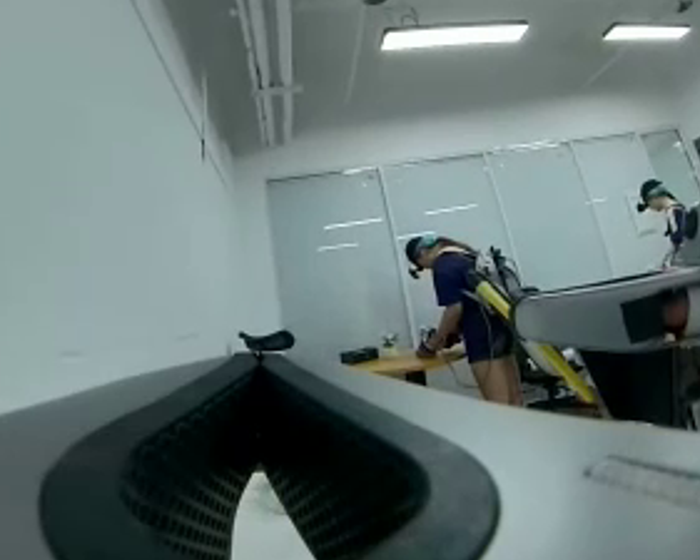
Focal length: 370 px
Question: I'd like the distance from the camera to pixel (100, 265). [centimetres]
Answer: I'd estimate 72.6 centimetres.

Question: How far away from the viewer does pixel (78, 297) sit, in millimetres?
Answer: 624 millimetres from the camera.

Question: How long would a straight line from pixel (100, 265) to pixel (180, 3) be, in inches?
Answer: Close to 72.2 inches.

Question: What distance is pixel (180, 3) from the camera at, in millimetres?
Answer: Maybe 1611 millimetres.

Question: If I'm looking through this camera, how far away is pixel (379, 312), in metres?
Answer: I'd estimate 3.271 metres.

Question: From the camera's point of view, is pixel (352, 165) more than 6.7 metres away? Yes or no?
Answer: No

